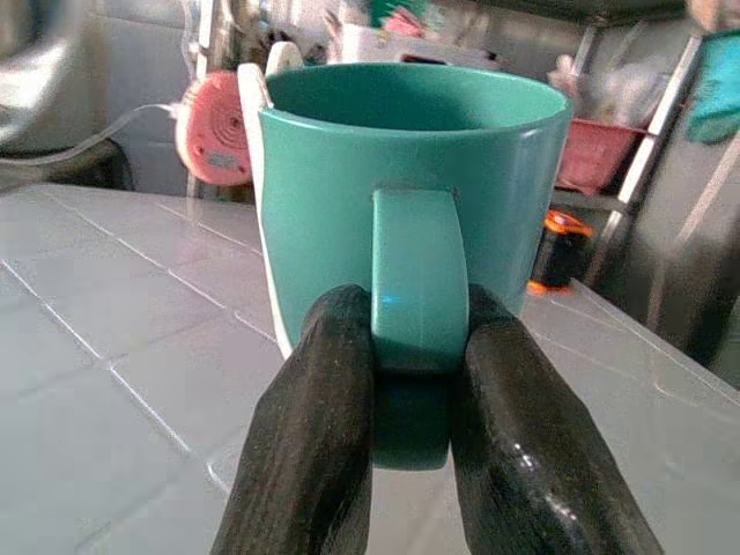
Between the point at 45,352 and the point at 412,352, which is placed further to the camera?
the point at 45,352

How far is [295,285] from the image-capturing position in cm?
11.5

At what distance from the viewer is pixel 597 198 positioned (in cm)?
82.5

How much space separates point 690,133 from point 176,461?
893mm

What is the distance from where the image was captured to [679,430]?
338 mm

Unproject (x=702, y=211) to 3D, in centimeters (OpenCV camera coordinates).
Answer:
(54.7, -10.1, 76.6)

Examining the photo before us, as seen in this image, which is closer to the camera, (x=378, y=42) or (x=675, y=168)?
(x=378, y=42)

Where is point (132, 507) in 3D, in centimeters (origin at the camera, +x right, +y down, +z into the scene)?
(-10.5, 10.4, 20.5)

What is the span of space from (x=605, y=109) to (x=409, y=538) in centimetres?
89.2

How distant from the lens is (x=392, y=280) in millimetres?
74

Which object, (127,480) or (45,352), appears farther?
(45,352)

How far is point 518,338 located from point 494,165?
0.128 feet

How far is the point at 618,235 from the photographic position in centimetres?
88.4

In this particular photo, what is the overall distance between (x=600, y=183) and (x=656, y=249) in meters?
0.154

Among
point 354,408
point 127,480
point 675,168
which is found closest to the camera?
point 354,408

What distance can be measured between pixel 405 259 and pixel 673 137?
933mm

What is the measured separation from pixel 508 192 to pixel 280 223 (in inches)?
2.05

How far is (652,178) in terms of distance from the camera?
0.847m

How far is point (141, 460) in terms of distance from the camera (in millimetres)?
229

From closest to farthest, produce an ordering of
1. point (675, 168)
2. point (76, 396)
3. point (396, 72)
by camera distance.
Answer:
point (396, 72) < point (76, 396) < point (675, 168)

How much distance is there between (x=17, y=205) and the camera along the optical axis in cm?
55.2

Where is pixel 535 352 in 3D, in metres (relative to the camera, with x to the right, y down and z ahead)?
(0.025, 0.012, 0.069)

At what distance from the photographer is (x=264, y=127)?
102 mm
